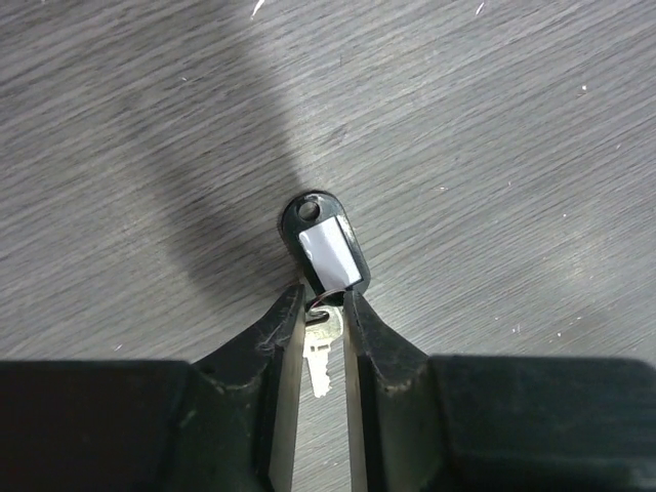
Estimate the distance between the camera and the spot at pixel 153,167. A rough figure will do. 11 cm
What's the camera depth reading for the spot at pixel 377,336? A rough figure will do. 10 cm
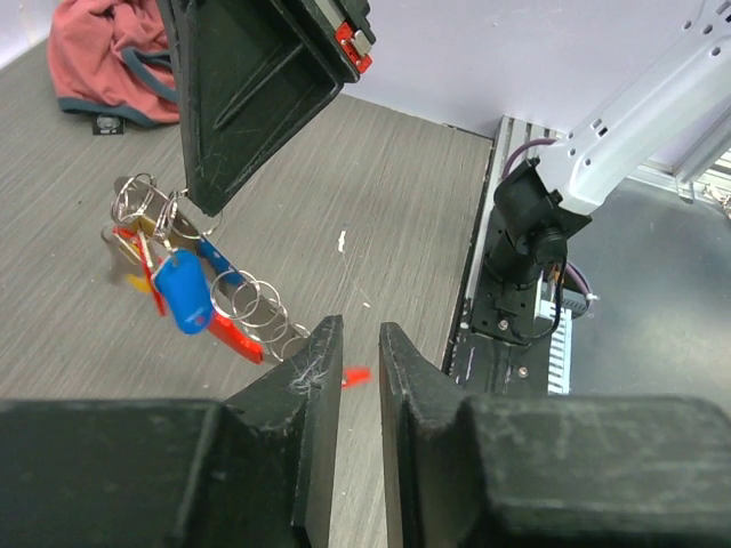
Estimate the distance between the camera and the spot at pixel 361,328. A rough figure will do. 48 cm
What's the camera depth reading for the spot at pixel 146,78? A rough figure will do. 59 cm
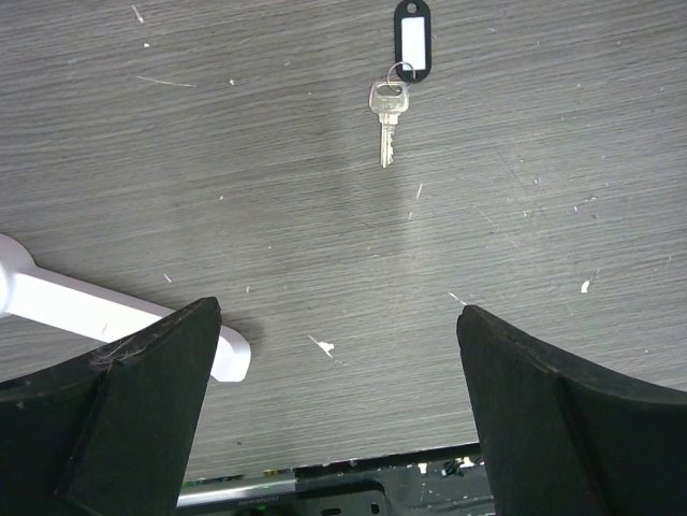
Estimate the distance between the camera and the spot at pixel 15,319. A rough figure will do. 30 cm
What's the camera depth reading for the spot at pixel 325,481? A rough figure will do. 33 cm
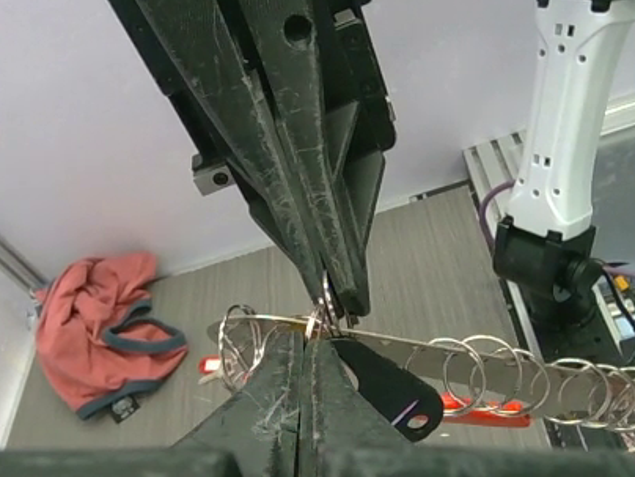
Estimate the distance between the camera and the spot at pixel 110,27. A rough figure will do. 74 cm
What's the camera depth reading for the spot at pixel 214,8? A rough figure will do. 17 cm
